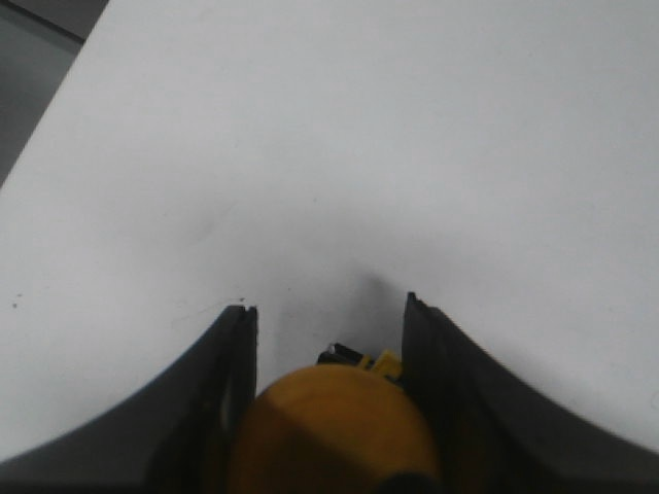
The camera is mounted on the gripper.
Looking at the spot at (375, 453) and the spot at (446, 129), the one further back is the spot at (446, 129).
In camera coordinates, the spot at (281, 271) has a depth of 0.166 meters.
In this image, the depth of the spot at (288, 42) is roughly 0.177 meters.
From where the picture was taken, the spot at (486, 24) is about 0.177 meters away.
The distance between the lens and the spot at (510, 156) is 0.170 meters.
